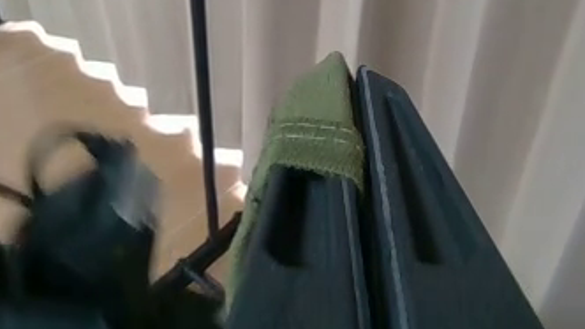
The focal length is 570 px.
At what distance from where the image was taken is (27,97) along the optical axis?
1.652 metres

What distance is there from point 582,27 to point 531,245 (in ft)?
1.169

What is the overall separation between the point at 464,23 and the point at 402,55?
146 mm

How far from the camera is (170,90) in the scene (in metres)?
1.402

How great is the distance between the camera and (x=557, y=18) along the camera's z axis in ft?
2.145

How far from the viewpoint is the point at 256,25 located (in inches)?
39.50

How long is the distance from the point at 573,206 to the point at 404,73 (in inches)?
11.95

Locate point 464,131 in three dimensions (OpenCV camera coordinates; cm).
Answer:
(24.9, -5.0, 81.0)

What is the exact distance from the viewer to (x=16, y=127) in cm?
156.0

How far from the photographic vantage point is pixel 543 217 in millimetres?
801

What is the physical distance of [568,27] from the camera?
0.647 m

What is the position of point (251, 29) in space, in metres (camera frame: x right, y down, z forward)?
(-0.072, -0.246, 1.009)

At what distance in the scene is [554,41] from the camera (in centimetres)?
67.2

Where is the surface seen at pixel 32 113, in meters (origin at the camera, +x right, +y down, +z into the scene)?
(-0.723, -0.146, 1.601)

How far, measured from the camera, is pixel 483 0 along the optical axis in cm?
66.3
